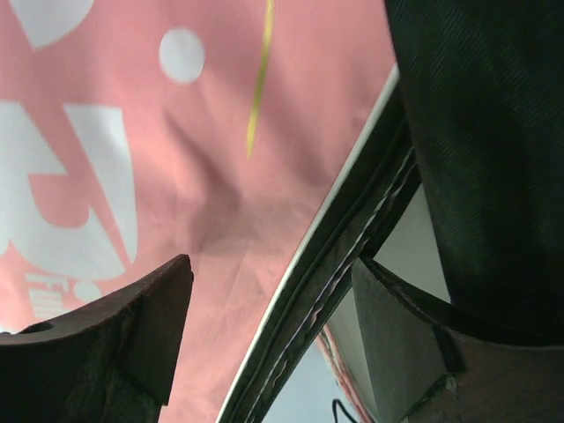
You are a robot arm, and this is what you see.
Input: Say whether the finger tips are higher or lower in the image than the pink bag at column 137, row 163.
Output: lower
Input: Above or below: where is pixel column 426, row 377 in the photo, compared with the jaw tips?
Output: below
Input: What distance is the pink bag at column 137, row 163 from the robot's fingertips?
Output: around 0.067m
